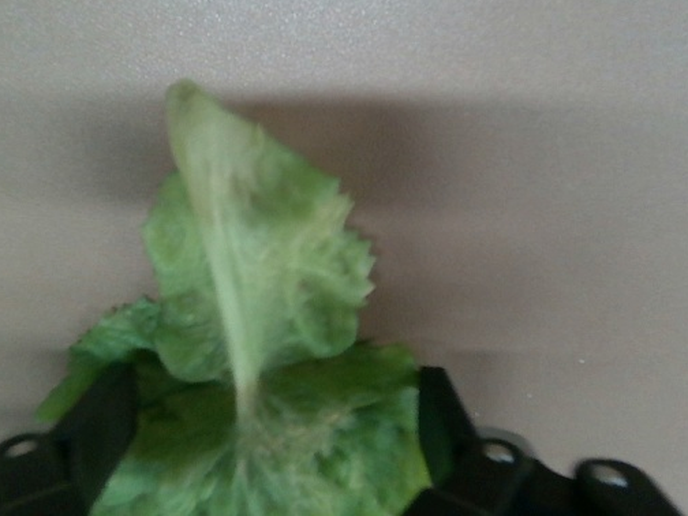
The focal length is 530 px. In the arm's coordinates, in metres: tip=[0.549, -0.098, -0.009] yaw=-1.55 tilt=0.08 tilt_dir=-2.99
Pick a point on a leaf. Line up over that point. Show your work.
Leaf: pixel (255, 272)
Going straight down, the gripper lands at: (279, 383)
Offset right in the image ≈ -0.003 m
Offset up in the image ≈ 0.049 m
Image right, in the arm's axes = (cos(yaw), sin(yaw)) = (cos(-1.55), sin(-1.55)) = (0.021, -1.000)
Image up, in the arm's axes = (-sin(yaw), cos(yaw)) = (1.000, 0.021)
Move = offset right × image right + offset up × image up = -0.003 × (0.021, -1.000) + 0.049 × (1.000, 0.021) = (0.049, 0.004) m
Target = tip + move = (0.549, -0.098) + (0.049, 0.004) = (0.598, -0.094) m
Length of the move = √(0.049² + 0.004²) = 0.049 m
Lined up to begin with (within 0.02 m)? 0.049 ≥ 0.02, so no
